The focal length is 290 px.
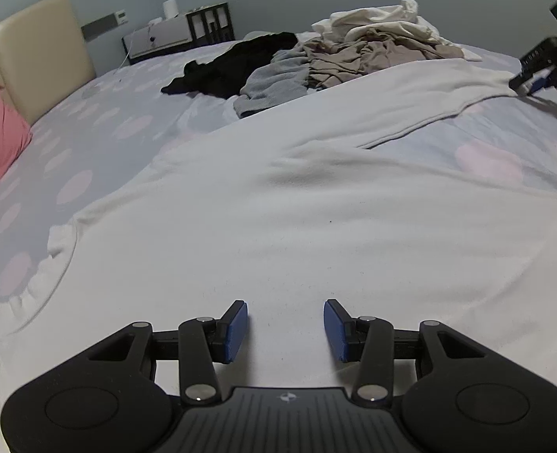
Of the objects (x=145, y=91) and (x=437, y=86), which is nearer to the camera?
(x=437, y=86)

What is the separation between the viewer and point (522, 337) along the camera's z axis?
111mm

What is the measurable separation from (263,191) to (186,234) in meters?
0.07

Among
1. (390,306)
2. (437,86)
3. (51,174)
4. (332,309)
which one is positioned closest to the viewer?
(332,309)

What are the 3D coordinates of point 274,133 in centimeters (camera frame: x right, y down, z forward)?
(-0.4, -9.2, 27.6)

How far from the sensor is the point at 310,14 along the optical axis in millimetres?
1116

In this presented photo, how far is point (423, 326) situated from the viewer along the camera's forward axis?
87 mm

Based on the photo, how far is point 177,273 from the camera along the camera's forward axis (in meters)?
0.19

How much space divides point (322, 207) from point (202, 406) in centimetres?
16.4

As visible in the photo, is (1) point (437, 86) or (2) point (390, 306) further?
(1) point (437, 86)

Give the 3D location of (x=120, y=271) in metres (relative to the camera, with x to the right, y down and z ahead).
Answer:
(-0.122, 0.034, 0.197)

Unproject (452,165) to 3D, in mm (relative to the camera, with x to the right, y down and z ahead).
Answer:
(149, -54, 211)

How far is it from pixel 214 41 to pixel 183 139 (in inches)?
47.94

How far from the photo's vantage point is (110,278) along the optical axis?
0.637 feet

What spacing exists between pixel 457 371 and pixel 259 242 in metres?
0.15

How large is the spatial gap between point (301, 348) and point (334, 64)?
384 millimetres

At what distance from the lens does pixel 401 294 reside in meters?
0.15

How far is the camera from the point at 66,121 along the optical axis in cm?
59.4

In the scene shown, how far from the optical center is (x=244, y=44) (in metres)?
0.42

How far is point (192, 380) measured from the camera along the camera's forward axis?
0.207 ft

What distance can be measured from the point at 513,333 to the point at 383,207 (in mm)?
122

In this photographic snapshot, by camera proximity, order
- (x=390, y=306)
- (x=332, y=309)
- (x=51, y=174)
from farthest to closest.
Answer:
(x=51, y=174)
(x=390, y=306)
(x=332, y=309)

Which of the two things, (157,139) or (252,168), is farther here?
(157,139)
